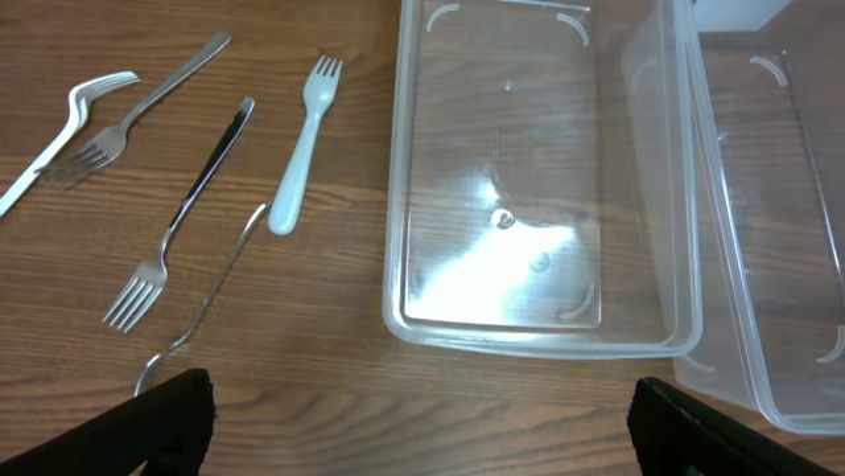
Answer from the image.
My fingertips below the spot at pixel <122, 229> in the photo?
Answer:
yes
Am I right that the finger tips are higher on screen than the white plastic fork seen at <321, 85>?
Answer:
no
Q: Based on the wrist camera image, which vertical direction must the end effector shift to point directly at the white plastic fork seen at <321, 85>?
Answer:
up
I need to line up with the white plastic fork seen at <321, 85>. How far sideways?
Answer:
8.6 cm left
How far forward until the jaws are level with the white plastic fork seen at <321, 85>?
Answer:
about 30.8 cm
